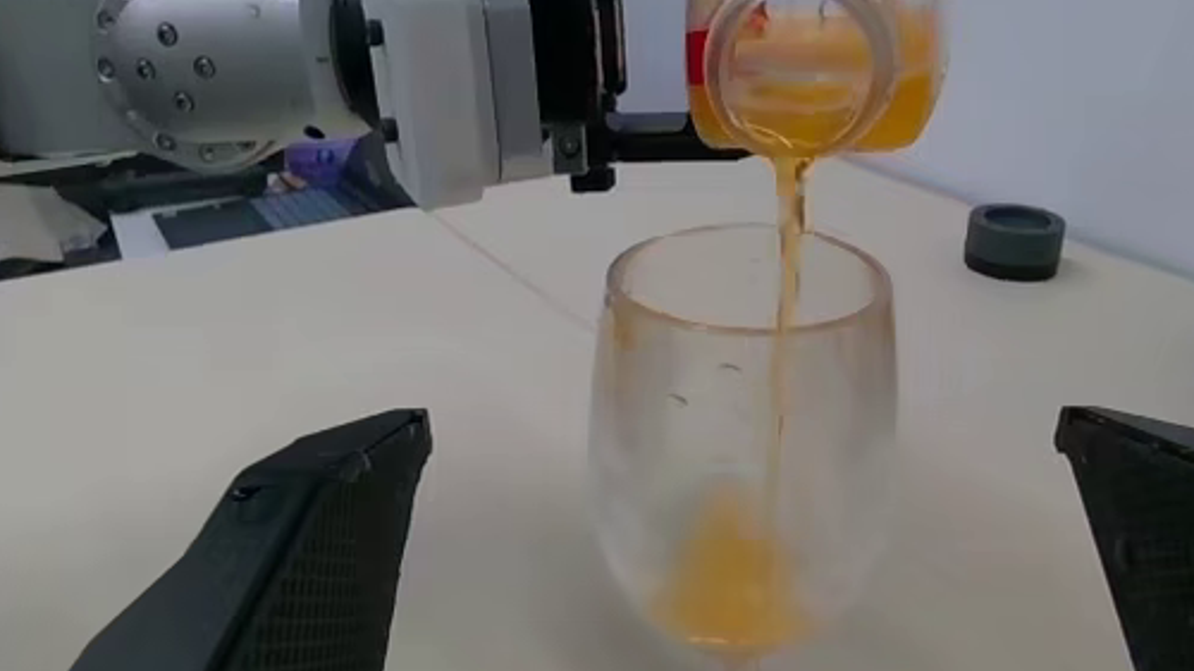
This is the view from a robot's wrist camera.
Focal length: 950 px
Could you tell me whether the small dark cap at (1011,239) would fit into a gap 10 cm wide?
yes
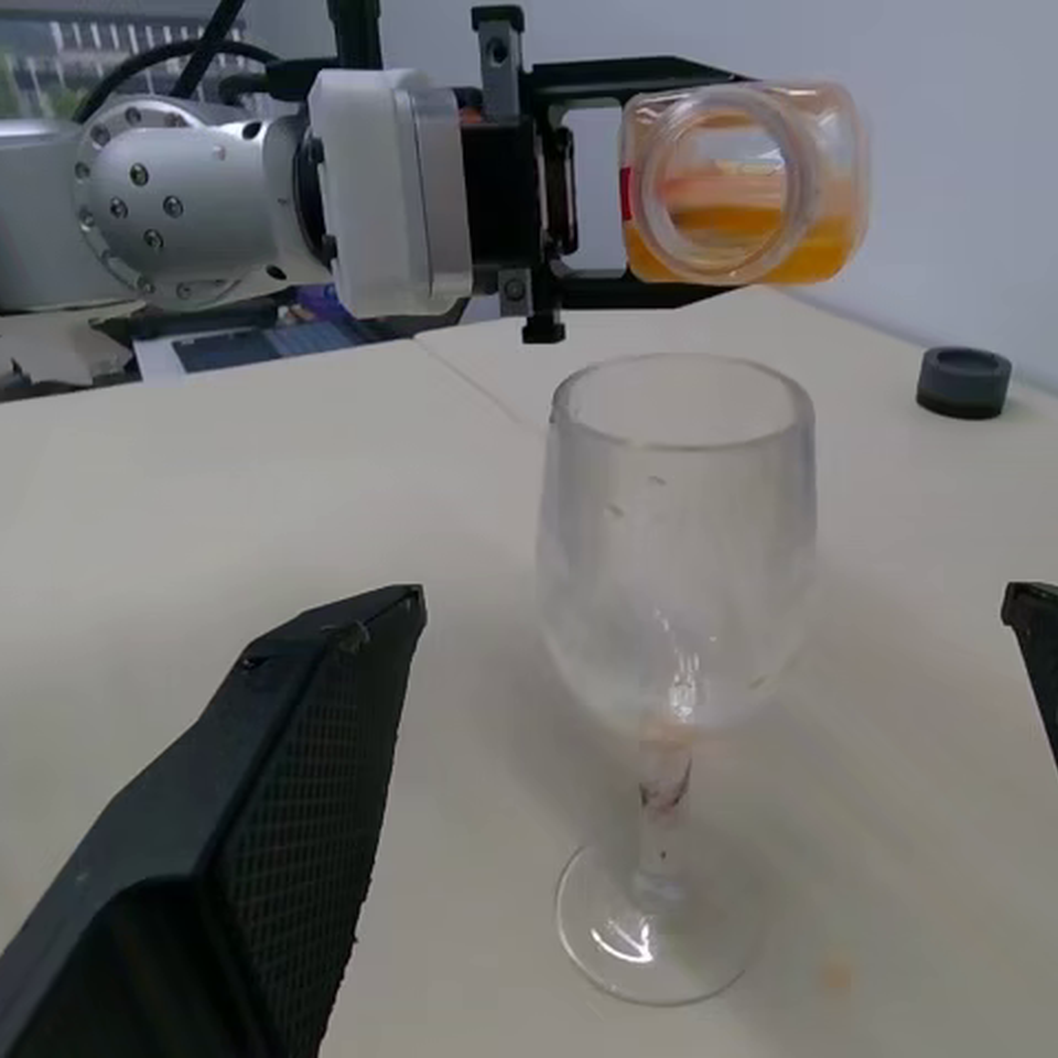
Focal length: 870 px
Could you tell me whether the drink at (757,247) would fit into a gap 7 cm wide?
yes
